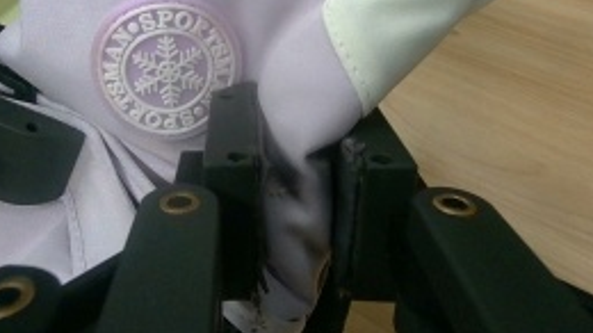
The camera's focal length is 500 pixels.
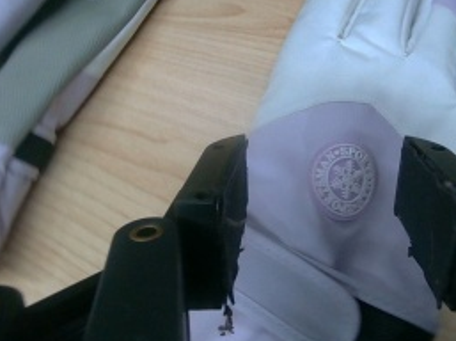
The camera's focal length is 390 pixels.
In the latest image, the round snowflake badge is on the right.
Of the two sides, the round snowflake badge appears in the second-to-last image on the left.
